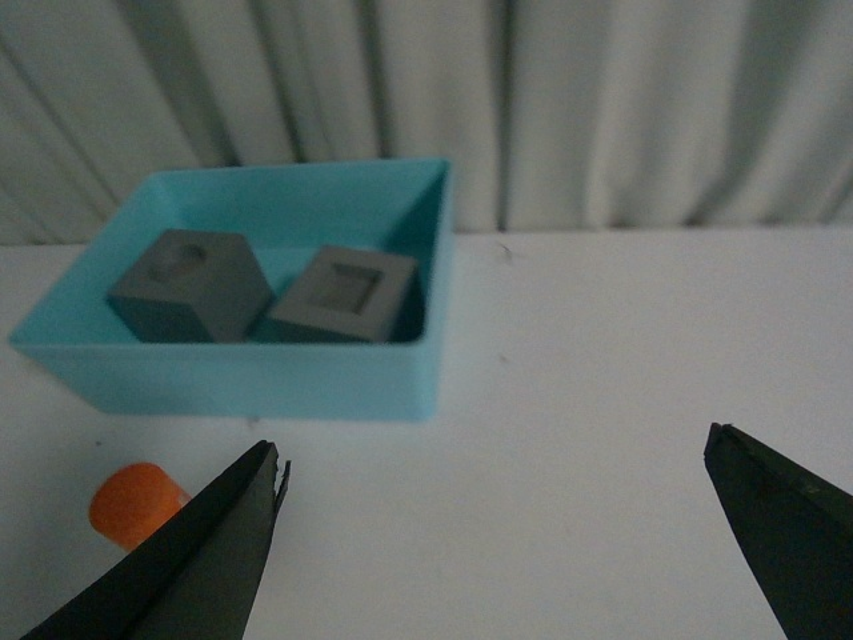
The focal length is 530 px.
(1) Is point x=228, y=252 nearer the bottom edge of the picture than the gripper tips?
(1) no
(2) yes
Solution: 1
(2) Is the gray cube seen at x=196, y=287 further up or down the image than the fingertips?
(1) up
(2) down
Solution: 1
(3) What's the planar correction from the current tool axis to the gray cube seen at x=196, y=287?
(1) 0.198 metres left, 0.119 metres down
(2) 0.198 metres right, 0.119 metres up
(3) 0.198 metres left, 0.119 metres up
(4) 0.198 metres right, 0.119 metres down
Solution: 1
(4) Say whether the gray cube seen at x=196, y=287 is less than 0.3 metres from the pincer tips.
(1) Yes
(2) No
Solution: 2
